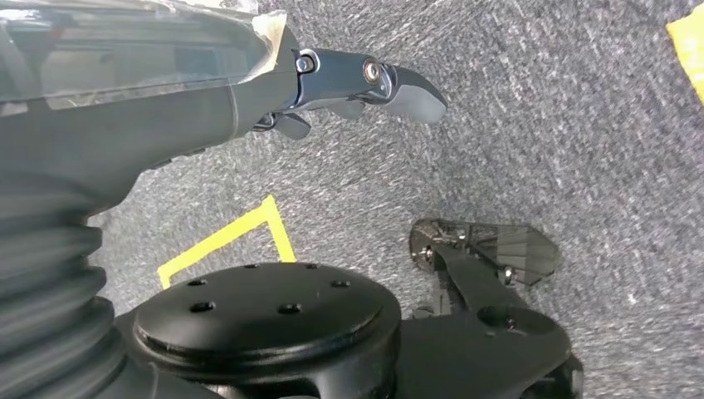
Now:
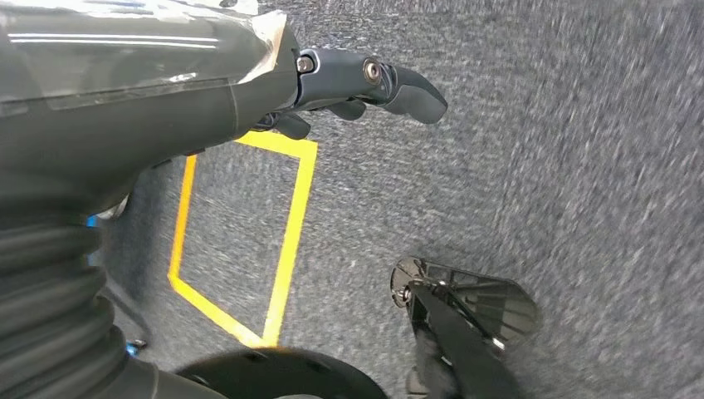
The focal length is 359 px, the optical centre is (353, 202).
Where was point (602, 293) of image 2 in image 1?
[620, 226]
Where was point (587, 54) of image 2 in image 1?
out of view
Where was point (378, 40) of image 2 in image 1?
out of view
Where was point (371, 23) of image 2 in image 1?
out of view
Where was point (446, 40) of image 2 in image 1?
out of view
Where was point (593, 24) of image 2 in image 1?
out of view
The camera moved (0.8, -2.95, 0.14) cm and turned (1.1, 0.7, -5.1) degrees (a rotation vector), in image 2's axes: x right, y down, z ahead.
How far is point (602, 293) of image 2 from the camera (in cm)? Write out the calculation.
In image 1: (620, 226)
Lens distortion: small
With the camera's turn undone = (620, 226) rotated by (-1.1, -0.7, 5.1) degrees = (610, 256)
Shift in y = 256 - 293 = -37 px
Pixels from centre = 256 - 202 = 54 px
Depth = (focal length * move down - pixels from centre * move ahead) / shift = (359 * (-2.95) - 54 * 0.14) / (-37) = (-1059.05 - 7.56) / (-37) = -1066.61 / (-37) = 28.8 cm
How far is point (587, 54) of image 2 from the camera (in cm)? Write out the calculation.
In image 1: out of view, so can't triangulate
Depth ~ 30.1 cm
